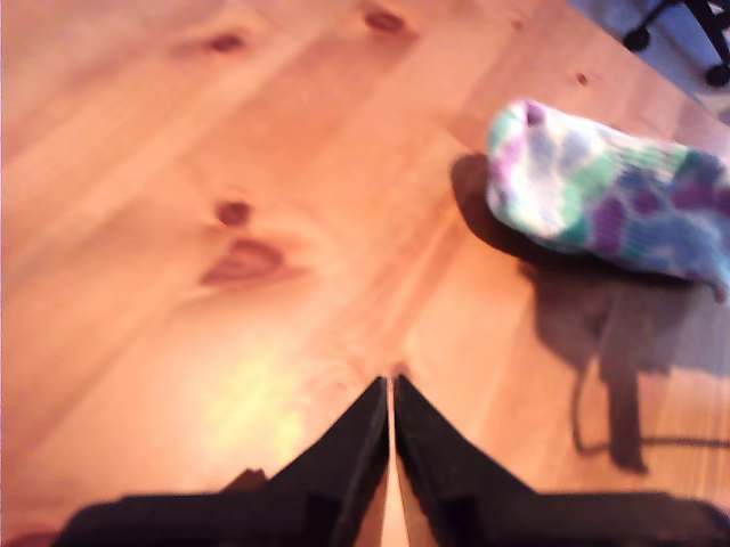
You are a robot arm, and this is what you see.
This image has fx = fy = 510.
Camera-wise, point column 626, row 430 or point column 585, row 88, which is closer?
Point column 626, row 430.

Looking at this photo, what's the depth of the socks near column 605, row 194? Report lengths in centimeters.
~28.8 centimetres.

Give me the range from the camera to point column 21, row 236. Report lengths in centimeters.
~21.1 centimetres.

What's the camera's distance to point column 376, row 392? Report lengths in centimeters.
~11.9 centimetres.

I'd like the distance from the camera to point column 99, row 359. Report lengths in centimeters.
~20.4 centimetres.

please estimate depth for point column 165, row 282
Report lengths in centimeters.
~22.4 centimetres.

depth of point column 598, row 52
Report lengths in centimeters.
~40.9 centimetres.

